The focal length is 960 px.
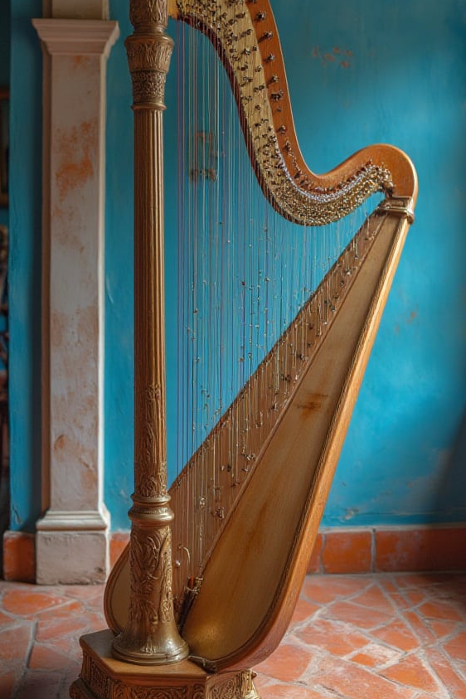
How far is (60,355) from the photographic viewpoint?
377cm

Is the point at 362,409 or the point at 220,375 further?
the point at 362,409

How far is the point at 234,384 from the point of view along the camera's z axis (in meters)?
3.58

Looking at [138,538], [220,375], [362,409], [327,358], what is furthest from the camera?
[362,409]

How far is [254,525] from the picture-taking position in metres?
2.55

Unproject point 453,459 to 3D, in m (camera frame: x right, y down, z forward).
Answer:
(0.93, 0.46, 4.09)

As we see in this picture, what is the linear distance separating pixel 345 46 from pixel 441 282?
105 centimetres

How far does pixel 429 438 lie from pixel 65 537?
1549mm

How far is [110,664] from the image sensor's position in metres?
2.45

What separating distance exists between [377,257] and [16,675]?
1733 mm

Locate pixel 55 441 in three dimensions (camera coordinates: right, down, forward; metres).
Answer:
(-0.70, 0.36, 3.79)

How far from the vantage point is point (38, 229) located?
3.80m

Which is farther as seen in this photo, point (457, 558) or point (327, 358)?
point (457, 558)

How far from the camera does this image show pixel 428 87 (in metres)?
3.91

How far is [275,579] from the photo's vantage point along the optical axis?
2375 mm

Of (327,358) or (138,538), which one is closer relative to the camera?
(138,538)

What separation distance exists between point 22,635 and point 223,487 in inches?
42.6

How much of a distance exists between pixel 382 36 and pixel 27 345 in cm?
190

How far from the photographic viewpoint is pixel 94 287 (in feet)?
12.3

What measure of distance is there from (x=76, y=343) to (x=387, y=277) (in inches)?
53.6

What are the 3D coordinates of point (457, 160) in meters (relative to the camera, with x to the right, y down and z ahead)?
(0.93, -0.78, 3.95)

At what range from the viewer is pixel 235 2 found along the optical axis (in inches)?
96.8

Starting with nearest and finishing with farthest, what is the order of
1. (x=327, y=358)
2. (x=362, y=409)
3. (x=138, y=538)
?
(x=138, y=538)
(x=327, y=358)
(x=362, y=409)
